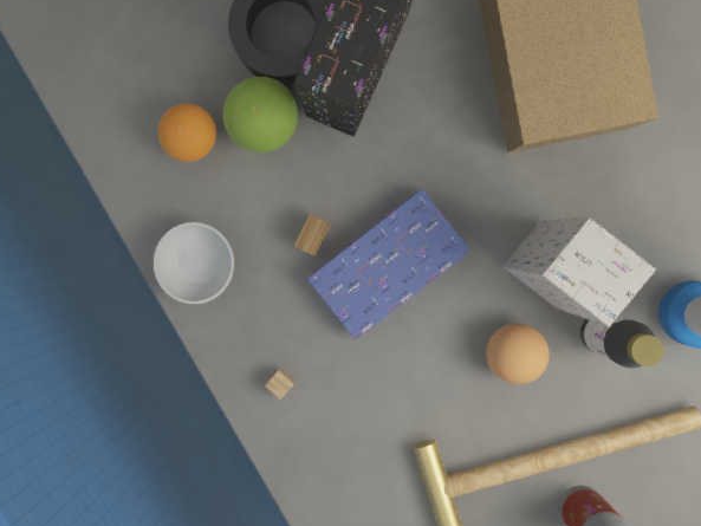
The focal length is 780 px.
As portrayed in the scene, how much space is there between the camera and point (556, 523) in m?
0.920

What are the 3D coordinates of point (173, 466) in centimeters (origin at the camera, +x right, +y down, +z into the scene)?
(-30.1, 34.6, 130.9)

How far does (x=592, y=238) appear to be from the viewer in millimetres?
723

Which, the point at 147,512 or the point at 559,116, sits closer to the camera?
the point at 559,116

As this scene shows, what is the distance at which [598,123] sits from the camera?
822 millimetres

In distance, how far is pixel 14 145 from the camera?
142.1 cm

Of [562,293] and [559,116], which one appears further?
[559,116]

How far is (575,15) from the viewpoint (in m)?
0.818

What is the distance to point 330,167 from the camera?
35.68 inches

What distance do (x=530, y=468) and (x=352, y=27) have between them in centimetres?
52.0

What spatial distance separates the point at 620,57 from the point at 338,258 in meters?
0.357

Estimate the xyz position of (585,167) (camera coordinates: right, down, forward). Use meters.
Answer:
(0.265, -0.108, 0.906)

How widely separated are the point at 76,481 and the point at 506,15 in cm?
75.1

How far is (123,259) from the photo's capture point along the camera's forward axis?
1.686 meters

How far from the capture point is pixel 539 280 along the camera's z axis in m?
0.779

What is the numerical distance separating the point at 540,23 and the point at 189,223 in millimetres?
431

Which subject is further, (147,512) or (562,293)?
(147,512)

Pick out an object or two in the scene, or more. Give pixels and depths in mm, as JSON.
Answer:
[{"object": "box", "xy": [389, 264], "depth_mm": 875}, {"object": "bottle", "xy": [623, 342], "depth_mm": 796}]
